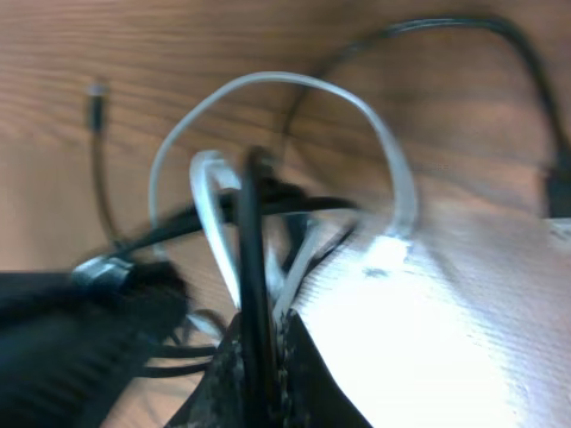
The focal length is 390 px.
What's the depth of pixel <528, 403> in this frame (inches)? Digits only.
7.6
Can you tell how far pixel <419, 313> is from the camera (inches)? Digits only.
8.4
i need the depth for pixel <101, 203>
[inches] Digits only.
13.5
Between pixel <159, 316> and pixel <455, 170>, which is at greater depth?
pixel <455, 170>
